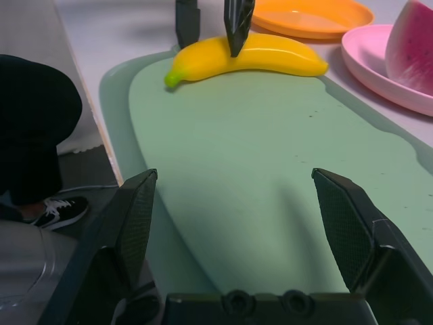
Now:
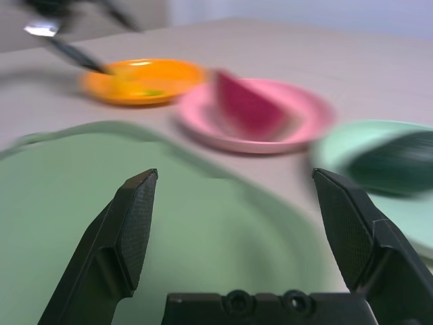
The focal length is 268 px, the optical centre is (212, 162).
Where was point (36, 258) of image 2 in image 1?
[199, 154]
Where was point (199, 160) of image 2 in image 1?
[361, 108]
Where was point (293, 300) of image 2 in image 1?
on the gripper
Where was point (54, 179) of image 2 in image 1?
[210, 89]
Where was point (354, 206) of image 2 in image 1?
on the gripper
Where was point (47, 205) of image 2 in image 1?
[205, 111]
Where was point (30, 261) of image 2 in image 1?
[195, 155]
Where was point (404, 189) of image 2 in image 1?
out of view
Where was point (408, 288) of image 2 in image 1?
on the gripper
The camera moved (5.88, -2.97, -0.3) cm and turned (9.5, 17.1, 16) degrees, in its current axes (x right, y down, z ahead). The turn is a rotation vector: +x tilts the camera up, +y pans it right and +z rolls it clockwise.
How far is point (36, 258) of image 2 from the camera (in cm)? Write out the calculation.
Match in image 1: (199, 154)
Lens distortion: small
With the camera's turn undone = (199, 154) rotated by (-9.5, -17.1, -16) degrees = (120, 215)
Disparity in x = 120 - 36 = 84 px
Pixels from centre = 120 - 212 = -92 px
Depth = (focal length * move right - pixels from centre * move ahead) / disparity = (268 * 5.88 - (-92) * (-0.3)) / 84 = (1575.84 - 27.6) / 84 = 1548.24 / 84 = 18.4 cm
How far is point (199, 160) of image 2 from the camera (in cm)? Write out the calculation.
Match in image 1: (361, 108)
Lens distortion: small
With the camera's turn undone = (361, 108) rotated by (-9.5, -17.1, -16) degrees = (255, 132)
Disparity in x = 255 - 199 = 56 px
Pixels from centre = 255 - 212 = 43 px
Depth = (focal length * move right - pixels from centre * move ahead) / disparity = (268 * 5.88 - 43 * (-0.3)) / 56 = (1575.84 - (-12.9)) / 56 = 1588.74 / 56 = 28.4 cm
